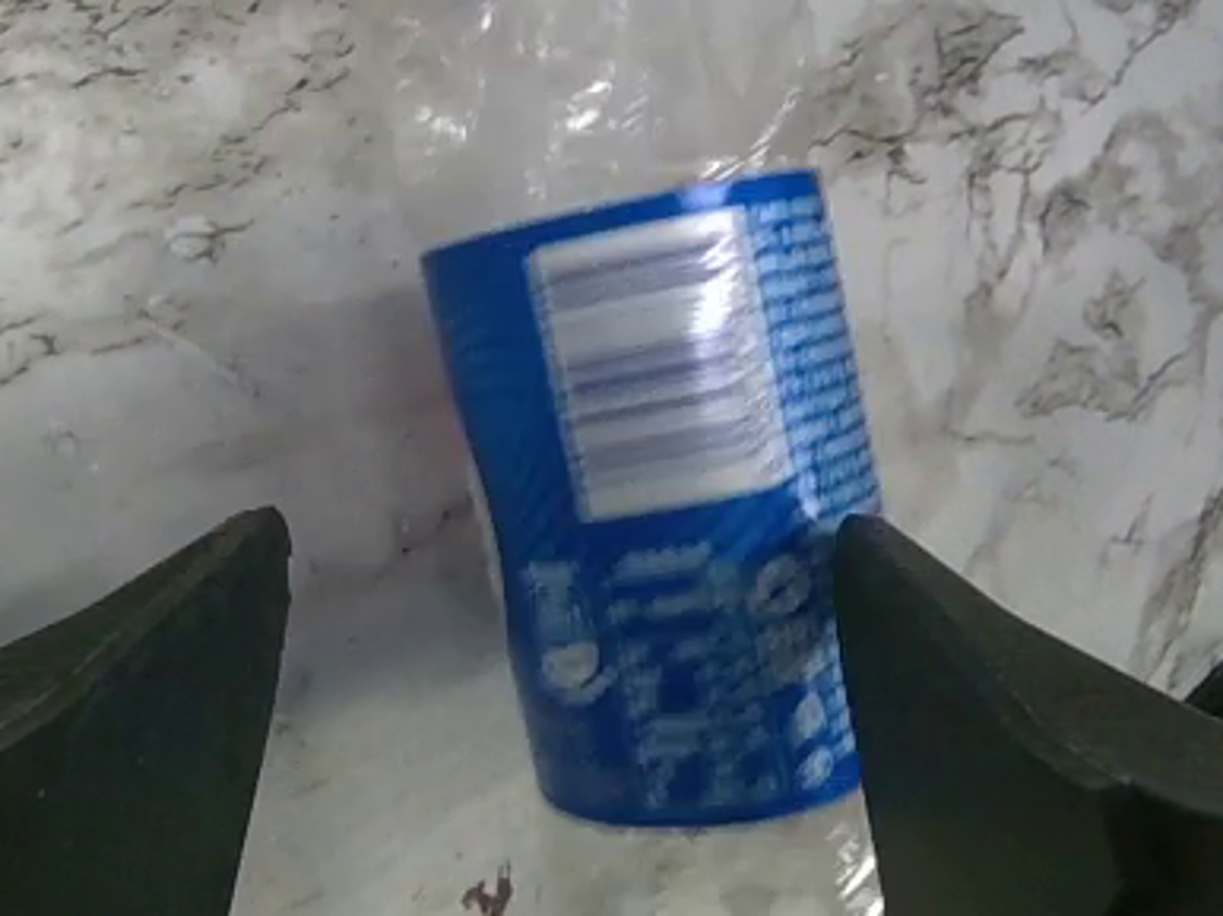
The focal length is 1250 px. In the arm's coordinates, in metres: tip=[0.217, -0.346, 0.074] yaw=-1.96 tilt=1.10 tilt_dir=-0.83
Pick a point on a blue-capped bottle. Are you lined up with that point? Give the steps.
Blue-capped bottle: at (651, 290)
Going straight down, the gripper lands at: (559, 543)
Offset right in the image ~ 0.003 m
Offset up in the image ~ 0.029 m
Image right, in the arm's axes = (cos(yaw), sin(yaw)) = (cos(-1.96), sin(-1.96)) = (-0.379, -0.925)
Image up, in the arm's axes = (-sin(yaw), cos(yaw)) = (0.925, -0.379)
Move = offset right * image right + offset up * image up = 0.003 * (-0.379, -0.925) + 0.029 * (0.925, -0.379) = (0.026, -0.014) m
New position = tip + move = (0.217, -0.346) + (0.026, -0.014) = (0.243, -0.360) m
Distance to move = sqrt(0.026**2 + (-0.014)**2) = 0.030 m
Lined up (within 0.02 m)? 0.030 >= 0.02, so no
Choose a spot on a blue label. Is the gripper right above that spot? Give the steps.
Blue label: at (651, 353)
Going straight down, the gripper lands at: (559, 543)
Offset right in the image ~ 0.004 m
Offset up in the image ~ 0.022 m
Image right, in the arm's axes = (cos(yaw), sin(yaw)) = (cos(-1.96), sin(-1.96)) = (-0.379, -0.925)
Image up, in the arm's axes = (-sin(yaw), cos(yaw)) = (0.925, -0.379)
Move = offset right * image right + offset up * image up = 0.004 * (-0.379, -0.925) + 0.022 * (0.925, -0.379) = (0.019, -0.012) m
New position = tip + move = (0.217, -0.346) + (0.019, -0.012) = (0.236, -0.358) m
Distance to move = sqrt(0.019**2 + (-0.012)**2) = 0.022 m
Lined up (within 0.02 m)? 0.022 >= 0.02, so no
